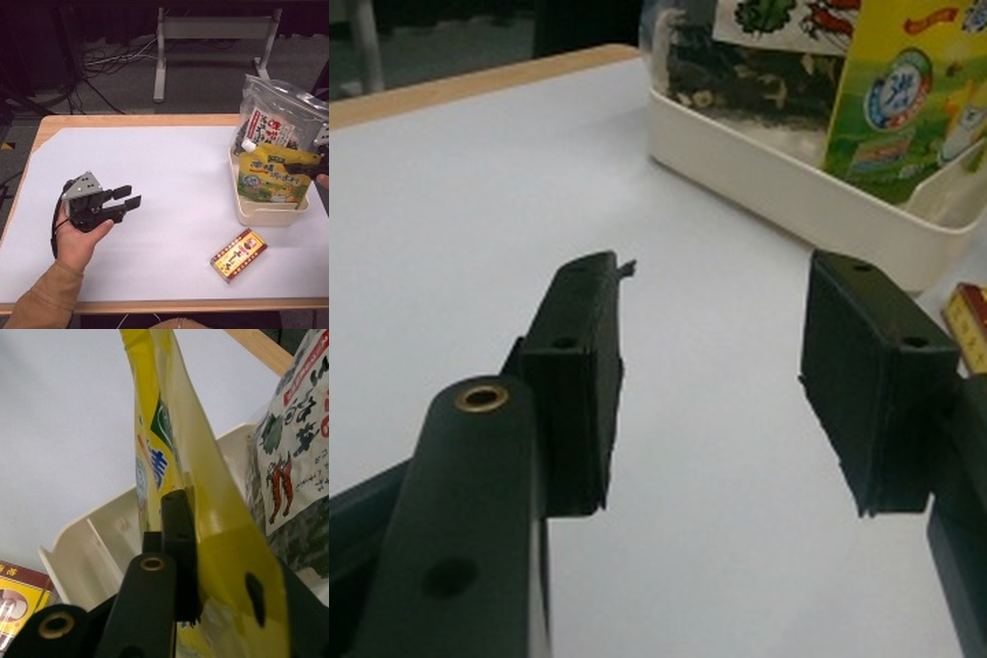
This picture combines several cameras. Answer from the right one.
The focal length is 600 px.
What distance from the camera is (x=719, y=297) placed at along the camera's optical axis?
12.68 inches

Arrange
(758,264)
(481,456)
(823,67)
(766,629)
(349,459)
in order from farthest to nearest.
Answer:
1. (823,67)
2. (758,264)
3. (349,459)
4. (766,629)
5. (481,456)

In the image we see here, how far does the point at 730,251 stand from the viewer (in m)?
0.356

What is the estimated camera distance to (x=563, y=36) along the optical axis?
1.406m

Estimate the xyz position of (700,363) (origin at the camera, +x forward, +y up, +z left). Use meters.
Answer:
(0.283, -0.016, -0.020)

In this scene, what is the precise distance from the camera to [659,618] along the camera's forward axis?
193mm

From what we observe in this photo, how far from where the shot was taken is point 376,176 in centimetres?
35.2

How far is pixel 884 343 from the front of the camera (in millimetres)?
81

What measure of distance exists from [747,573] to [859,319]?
148 mm

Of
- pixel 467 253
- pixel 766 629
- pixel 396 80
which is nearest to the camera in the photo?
pixel 766 629

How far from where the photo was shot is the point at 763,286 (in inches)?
13.21

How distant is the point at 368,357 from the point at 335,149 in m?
0.183

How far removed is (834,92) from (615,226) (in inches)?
6.97

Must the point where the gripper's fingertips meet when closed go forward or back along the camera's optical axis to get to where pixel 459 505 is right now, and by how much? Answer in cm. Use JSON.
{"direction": "back", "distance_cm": 4.7}

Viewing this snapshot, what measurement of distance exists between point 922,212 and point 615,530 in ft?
0.909

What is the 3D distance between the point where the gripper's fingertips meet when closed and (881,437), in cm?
3.9

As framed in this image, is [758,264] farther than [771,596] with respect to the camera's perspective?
Yes

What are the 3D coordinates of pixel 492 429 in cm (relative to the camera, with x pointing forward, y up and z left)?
(7.2, -1.2, 2.0)

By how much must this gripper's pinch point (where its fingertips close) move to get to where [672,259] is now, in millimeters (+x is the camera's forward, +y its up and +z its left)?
(233, 35, -1)

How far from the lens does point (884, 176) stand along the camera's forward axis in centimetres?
34.9

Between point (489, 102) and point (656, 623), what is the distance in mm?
389

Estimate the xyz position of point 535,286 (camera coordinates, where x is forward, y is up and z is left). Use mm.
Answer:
(303, 21, 61)

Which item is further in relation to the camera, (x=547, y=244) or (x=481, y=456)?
(x=547, y=244)

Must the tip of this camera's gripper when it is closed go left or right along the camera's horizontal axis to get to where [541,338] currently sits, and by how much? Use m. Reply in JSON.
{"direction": "left", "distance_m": 0.024}

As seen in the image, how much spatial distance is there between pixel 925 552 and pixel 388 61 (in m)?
2.263

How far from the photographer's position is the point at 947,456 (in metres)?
0.079

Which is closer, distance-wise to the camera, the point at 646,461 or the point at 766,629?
the point at 766,629
